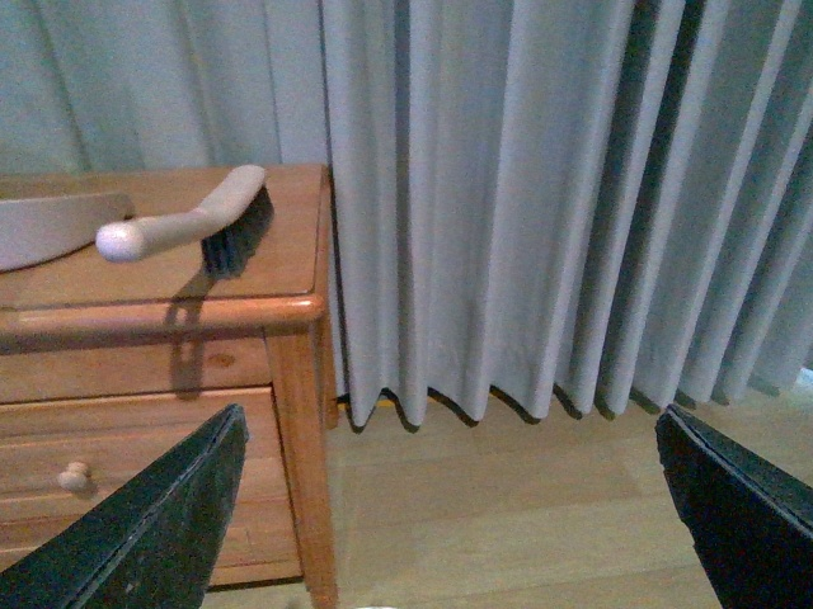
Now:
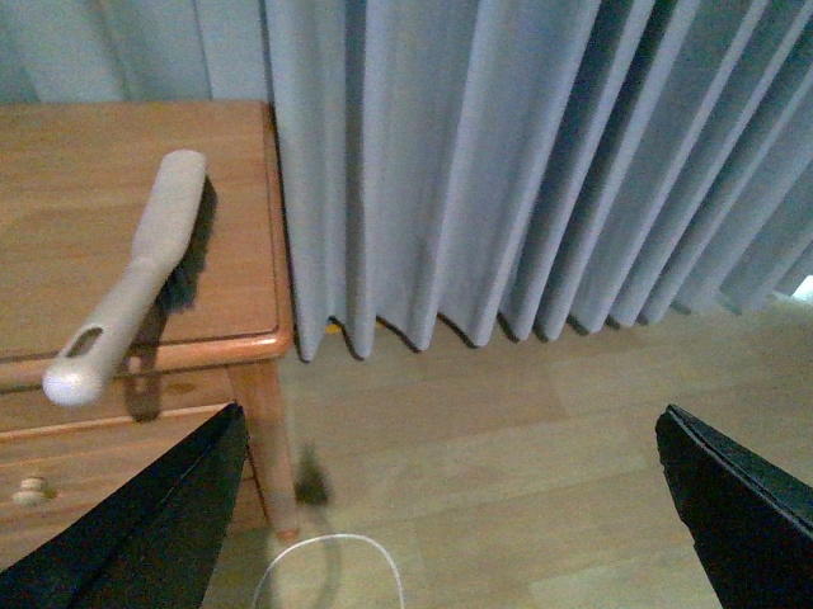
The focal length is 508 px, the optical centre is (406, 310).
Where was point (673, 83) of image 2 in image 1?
[695, 168]
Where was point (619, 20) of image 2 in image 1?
[631, 116]
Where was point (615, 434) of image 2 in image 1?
hidden
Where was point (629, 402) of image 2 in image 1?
hidden
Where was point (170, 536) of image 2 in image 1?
on the gripper
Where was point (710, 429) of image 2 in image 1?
on the gripper
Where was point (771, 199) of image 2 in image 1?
out of view
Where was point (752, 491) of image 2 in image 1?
on the gripper
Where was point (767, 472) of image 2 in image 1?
on the gripper
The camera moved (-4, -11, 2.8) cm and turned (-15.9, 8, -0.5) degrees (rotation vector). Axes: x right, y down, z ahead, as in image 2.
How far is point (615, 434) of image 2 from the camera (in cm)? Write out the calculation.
Match in image 1: hidden, so can't triangulate
Depth by eye ≈ 95.1 cm
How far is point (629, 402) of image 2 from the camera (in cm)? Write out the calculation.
Match in image 1: hidden, so can't triangulate
Depth by eye ≈ 100.5 cm
